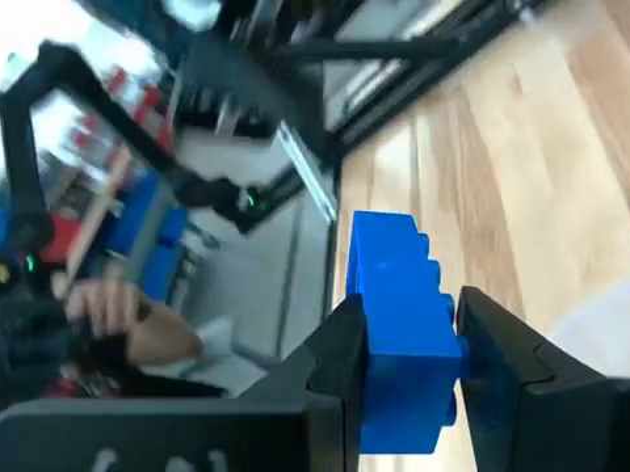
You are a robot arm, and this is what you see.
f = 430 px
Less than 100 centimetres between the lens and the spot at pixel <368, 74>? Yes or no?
yes
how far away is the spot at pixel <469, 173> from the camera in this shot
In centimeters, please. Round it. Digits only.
41
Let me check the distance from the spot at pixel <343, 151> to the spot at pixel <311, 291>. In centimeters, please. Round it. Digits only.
158
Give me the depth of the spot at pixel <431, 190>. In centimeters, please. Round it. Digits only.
44
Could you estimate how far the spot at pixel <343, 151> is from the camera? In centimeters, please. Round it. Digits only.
63
